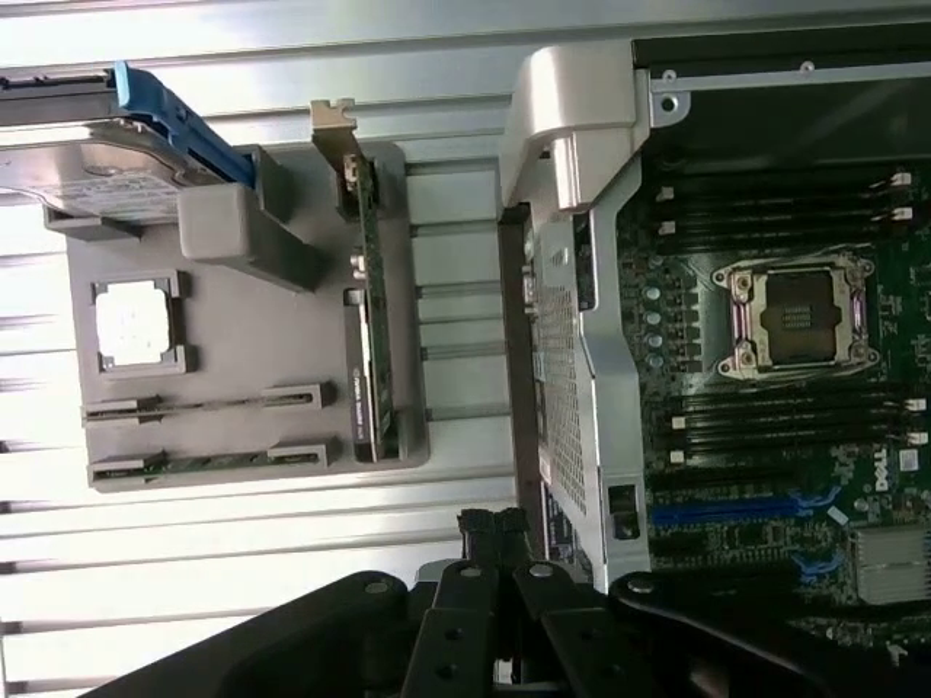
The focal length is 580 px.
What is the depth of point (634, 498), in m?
0.205
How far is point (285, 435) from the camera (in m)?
0.360
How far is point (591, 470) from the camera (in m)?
0.215
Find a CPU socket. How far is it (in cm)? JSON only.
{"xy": [796, 309], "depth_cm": 35.2}
